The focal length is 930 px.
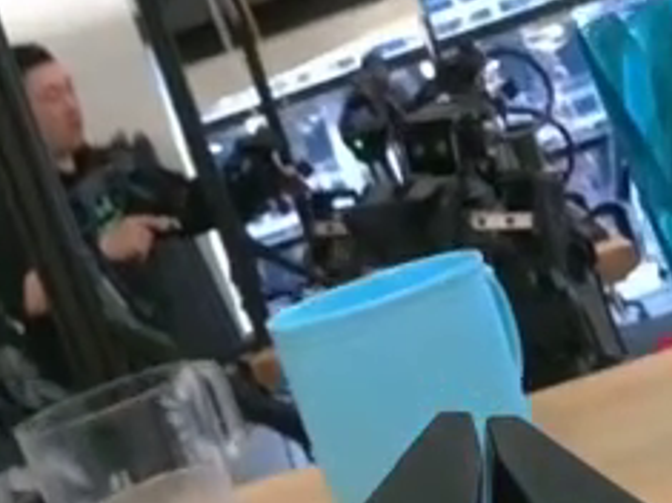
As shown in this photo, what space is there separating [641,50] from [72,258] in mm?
586

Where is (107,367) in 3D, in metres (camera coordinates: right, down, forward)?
(-0.188, 0.097, 0.790)

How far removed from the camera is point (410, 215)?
599mm

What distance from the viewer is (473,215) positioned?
24.13 inches

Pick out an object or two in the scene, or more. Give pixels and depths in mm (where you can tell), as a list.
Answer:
- mug [396, 401]: 314 mm
- clear cup [147, 484]

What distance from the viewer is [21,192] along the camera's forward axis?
791 mm

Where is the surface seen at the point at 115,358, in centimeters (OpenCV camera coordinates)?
(-18.1, 9.0, 79.1)

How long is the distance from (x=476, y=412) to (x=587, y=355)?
0.467 meters

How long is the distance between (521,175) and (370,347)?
32.3 centimetres

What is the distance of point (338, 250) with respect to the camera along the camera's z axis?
0.640 metres

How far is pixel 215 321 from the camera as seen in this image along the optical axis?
2.172 m

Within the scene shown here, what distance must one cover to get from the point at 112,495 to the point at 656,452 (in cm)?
19.9

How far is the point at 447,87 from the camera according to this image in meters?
0.637

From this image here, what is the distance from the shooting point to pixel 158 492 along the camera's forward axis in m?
0.339

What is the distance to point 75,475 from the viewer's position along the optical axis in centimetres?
33.7
